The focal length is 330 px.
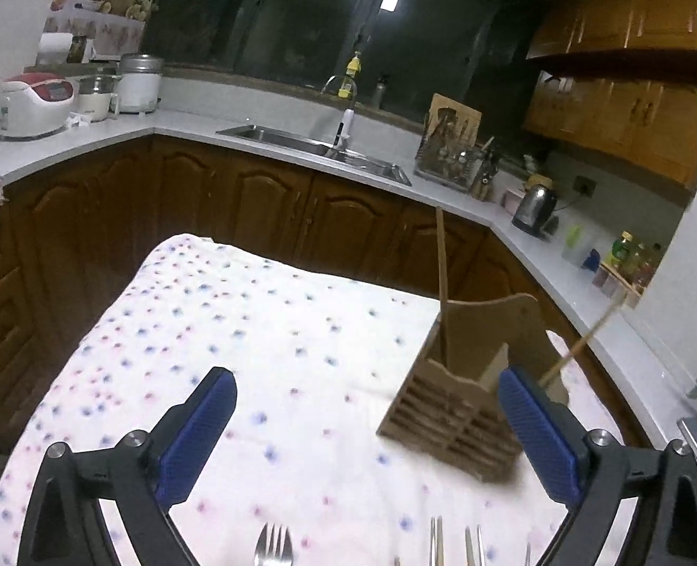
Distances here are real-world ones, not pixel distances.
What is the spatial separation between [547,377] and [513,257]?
85.9cm

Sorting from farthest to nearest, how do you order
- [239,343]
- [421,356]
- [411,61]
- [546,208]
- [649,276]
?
[411,61], [546,208], [649,276], [239,343], [421,356]

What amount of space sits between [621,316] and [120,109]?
214.5 centimetres

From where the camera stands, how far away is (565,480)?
2.14 inches

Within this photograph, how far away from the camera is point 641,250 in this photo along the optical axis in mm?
902

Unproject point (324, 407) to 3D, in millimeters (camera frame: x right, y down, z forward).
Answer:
(-26, 133, 334)

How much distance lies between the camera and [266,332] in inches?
15.96

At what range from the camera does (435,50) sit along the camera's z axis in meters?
1.472

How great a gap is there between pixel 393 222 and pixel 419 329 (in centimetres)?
81.9

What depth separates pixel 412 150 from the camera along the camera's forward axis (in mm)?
1621

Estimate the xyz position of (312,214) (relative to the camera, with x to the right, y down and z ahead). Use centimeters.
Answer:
(-14.0, -26.2, 124.3)

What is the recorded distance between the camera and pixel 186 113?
144.9cm

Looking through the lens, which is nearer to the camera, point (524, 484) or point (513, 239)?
point (524, 484)

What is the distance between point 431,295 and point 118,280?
1370 millimetres

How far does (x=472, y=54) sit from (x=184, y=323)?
197.2cm

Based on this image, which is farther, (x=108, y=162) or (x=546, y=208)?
(x=546, y=208)

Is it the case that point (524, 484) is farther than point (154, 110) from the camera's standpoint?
No

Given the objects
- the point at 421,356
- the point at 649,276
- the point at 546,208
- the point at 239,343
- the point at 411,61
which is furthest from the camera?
the point at 411,61

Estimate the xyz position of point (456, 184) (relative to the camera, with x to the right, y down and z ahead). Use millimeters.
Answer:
(544, -503, 1557)

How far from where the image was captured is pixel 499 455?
0.888ft

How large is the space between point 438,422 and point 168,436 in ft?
0.881

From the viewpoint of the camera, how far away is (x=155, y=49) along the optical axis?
4.604 ft

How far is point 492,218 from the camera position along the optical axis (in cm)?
127.0
